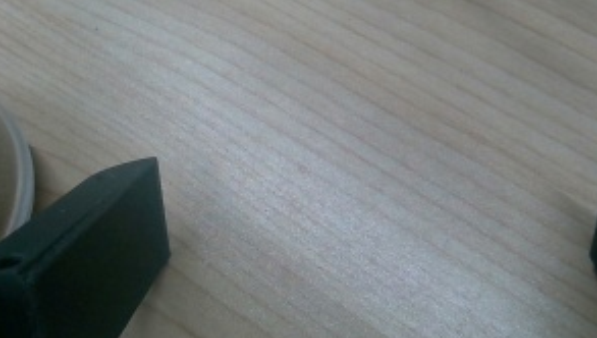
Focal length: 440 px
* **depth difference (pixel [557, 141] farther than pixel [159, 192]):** 21mm.
